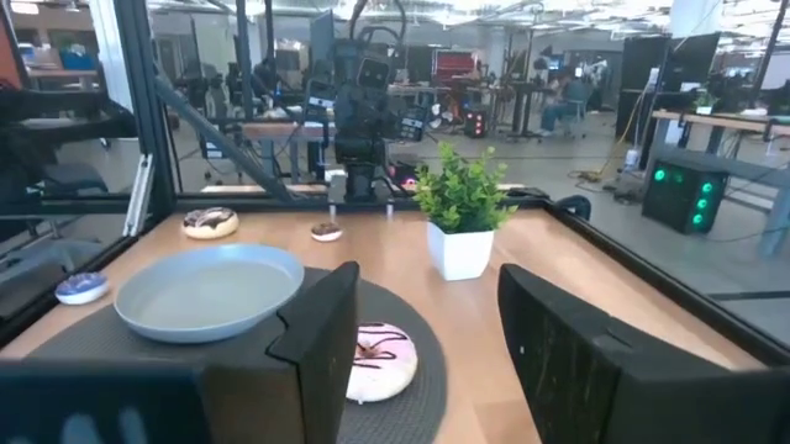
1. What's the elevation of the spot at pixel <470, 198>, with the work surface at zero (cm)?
10.6 centimetres
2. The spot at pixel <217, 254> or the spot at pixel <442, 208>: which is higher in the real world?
the spot at pixel <442, 208>
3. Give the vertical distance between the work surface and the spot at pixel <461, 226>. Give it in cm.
7.4 centimetres
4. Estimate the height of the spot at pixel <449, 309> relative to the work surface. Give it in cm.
0.0 centimetres
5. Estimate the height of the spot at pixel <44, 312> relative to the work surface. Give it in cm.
0.0 centimetres
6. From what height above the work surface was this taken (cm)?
25.0 centimetres
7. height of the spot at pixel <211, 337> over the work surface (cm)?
1.8 centimetres
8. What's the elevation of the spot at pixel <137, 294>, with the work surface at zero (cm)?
2.0 centimetres
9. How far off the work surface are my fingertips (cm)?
19.4 centimetres
